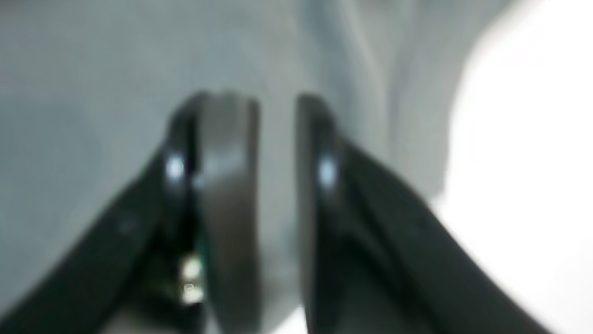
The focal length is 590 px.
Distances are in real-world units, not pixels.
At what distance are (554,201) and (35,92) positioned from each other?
0.190m

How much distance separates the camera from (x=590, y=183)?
23.5 cm

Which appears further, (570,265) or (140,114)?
(570,265)

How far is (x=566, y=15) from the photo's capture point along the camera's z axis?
0.675ft

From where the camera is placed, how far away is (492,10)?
0.639ft

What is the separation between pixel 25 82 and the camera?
15.3cm

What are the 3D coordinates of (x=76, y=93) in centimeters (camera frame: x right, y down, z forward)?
(-6.0, -2.0, 15.9)

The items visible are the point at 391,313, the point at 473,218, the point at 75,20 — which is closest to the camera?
the point at 391,313

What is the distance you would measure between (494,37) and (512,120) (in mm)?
32

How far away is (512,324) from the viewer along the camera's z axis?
6.5 cm

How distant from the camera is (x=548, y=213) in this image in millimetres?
233

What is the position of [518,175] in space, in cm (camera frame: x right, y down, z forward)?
(8.3, 0.3, 22.1)

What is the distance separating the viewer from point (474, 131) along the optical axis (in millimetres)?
208

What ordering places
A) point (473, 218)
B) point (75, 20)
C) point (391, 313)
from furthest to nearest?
1. point (473, 218)
2. point (75, 20)
3. point (391, 313)

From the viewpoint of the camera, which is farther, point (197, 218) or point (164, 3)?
point (164, 3)

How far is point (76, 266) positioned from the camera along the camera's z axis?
73 mm

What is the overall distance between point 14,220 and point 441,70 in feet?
0.456

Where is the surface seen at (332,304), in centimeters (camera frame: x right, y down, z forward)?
(0.6, 2.2, 9.3)

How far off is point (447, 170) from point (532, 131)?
37mm

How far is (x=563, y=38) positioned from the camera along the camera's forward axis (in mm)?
209

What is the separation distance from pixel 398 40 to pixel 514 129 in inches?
2.36
